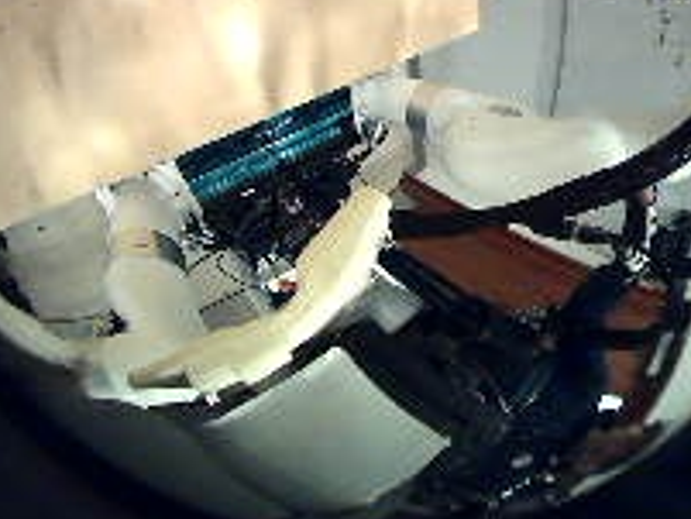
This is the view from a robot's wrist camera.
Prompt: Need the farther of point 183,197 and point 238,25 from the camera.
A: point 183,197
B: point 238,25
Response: A: point 183,197

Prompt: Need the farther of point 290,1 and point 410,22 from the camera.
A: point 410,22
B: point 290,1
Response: A: point 410,22

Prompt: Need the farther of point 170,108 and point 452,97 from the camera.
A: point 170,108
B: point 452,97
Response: B: point 452,97

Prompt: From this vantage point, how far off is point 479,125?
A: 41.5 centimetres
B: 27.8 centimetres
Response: B: 27.8 centimetres

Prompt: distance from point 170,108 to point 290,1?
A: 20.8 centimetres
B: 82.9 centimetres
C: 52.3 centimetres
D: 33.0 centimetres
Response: A: 20.8 centimetres

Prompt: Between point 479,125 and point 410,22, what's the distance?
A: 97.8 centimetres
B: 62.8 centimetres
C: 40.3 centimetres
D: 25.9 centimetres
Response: D: 25.9 centimetres

